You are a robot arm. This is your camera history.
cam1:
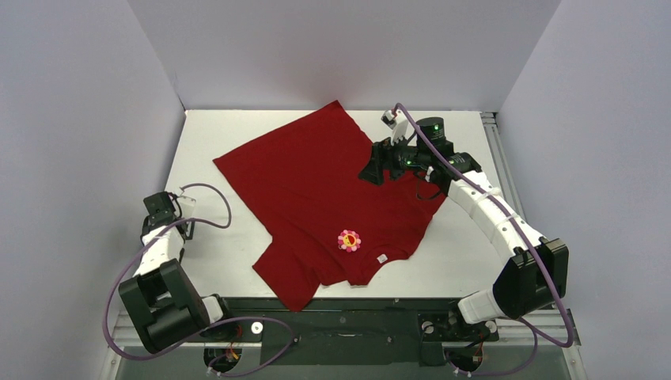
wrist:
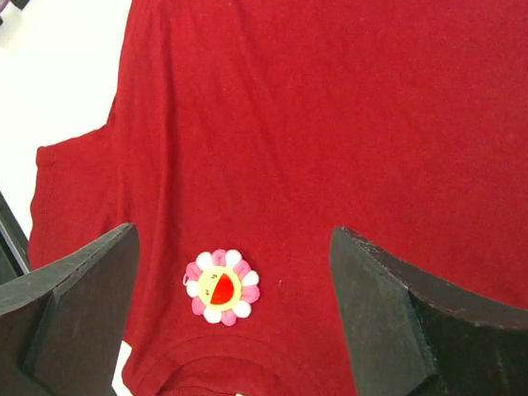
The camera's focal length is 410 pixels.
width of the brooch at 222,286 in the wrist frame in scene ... 66 mm
